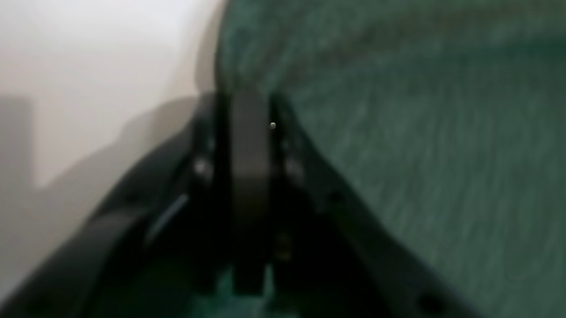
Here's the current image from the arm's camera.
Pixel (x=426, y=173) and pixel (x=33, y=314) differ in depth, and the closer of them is pixel (x=33, y=314).
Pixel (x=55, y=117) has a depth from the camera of 11.9 centimetres.
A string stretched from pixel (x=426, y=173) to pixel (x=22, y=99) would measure 10.7 centimetres.
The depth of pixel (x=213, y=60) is 12.0 centimetres.
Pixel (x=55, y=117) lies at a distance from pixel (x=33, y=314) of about 7.4 centimetres.
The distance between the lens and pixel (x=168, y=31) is 11.8 centimetres.
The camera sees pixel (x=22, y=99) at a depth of 11.8 centimetres.
